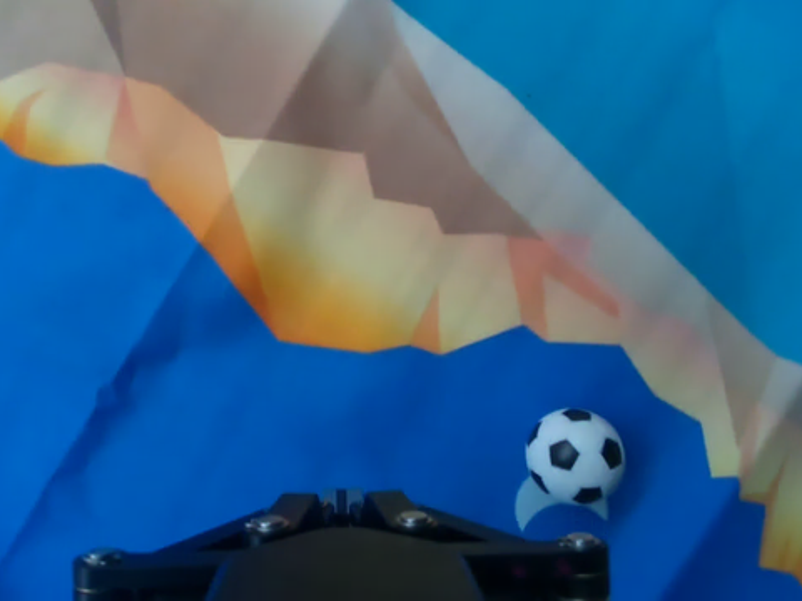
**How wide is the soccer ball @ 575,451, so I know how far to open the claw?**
1.4 inches

